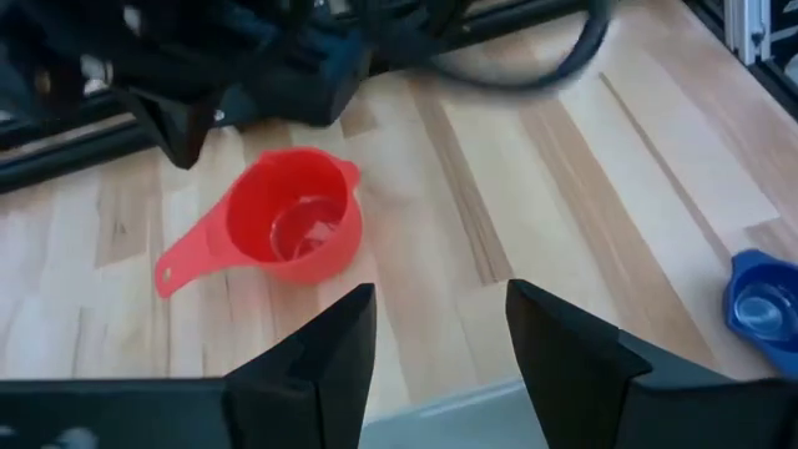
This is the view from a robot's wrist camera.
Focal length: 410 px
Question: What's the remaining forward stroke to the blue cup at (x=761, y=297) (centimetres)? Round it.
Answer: 11 centimetres.

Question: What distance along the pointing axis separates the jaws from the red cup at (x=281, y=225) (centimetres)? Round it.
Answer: 19 centimetres.

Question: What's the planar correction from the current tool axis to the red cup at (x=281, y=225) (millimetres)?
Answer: Left by 102 millimetres / down by 45 millimetres.

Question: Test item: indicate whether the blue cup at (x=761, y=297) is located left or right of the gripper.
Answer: Right.

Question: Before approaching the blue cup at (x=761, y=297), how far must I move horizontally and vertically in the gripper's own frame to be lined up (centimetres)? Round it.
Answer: Right by 20 centimetres / down by 6 centimetres.

